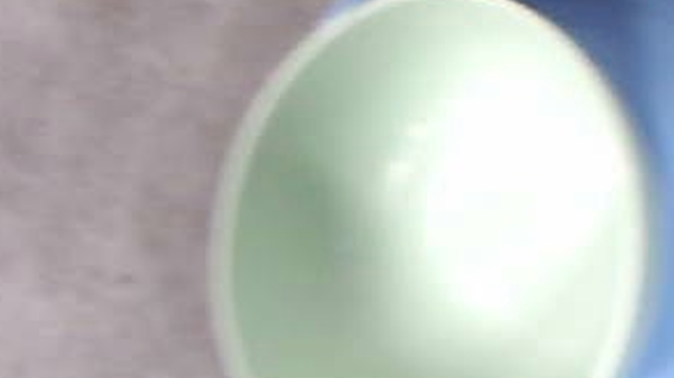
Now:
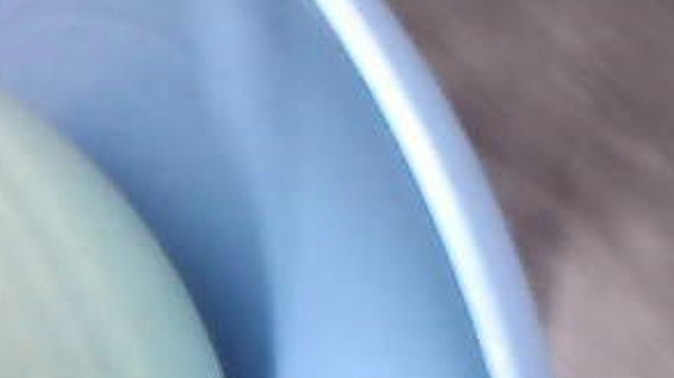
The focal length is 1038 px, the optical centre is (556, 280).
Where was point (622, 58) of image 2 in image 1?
out of view
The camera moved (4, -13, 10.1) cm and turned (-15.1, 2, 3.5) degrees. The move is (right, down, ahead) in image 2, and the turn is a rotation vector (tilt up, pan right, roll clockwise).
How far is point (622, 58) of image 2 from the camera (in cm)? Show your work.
Same point in image 1: out of view, so can't triangulate
Depth by eye ~ 14.8 cm
